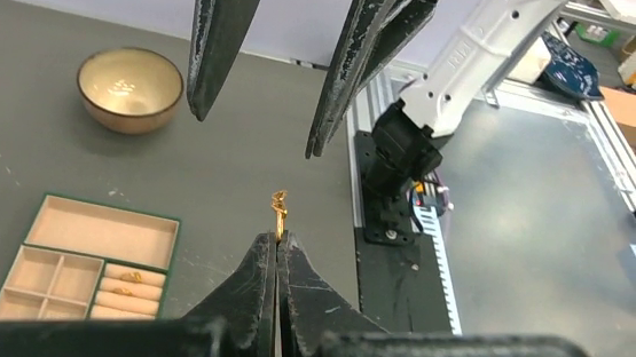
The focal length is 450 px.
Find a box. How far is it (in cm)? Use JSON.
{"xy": [92, 260], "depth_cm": 46.9}
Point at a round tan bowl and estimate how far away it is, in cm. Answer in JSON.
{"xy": [130, 88], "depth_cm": 62.3}
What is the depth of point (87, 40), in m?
0.688
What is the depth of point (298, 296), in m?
0.091
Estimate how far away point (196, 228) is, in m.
0.543
